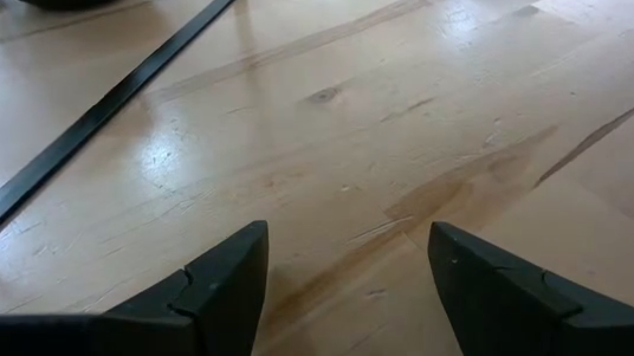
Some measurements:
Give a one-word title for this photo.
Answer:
Gripper
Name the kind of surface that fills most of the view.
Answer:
Scratched, glossy light wood
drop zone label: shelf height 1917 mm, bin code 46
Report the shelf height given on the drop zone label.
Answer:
1917 mm
Let me know the depth of the table near column 324, row 131.
Answer:
About 151 mm.
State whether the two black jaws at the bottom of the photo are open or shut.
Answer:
Open
